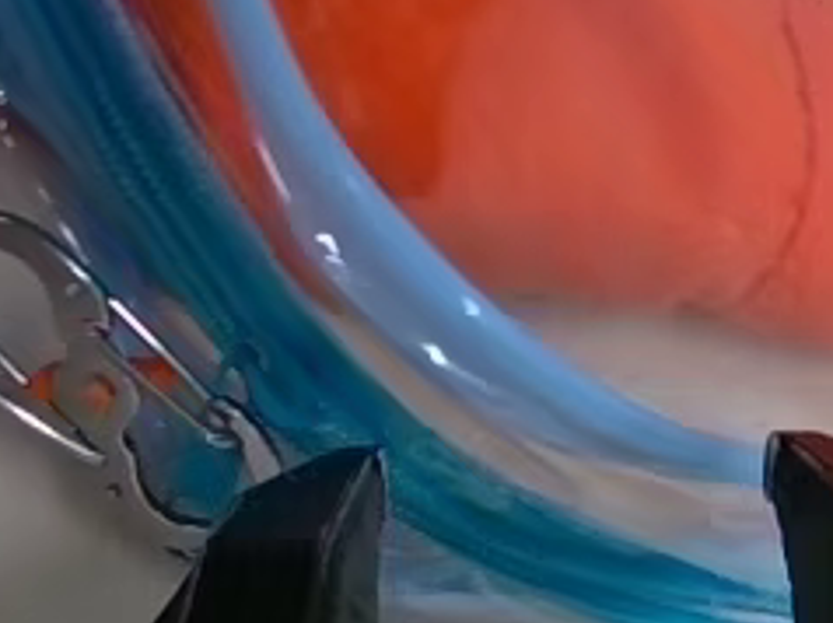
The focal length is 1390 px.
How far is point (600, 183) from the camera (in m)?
0.13
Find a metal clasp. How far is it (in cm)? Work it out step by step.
Position in the image: (110, 397)
Edges: (31, 427), (120, 302)
Size in pixels = sqrt((120 - 31)**2 + (427 - 302)**2) = 153 px
Actual size ~ 1.3 cm
Distance from the camera = focal length * actual size / size in pixels = 1390 * 1.3 / 153 = 11.8 cm
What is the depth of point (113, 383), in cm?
11.5
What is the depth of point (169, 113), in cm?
10.8
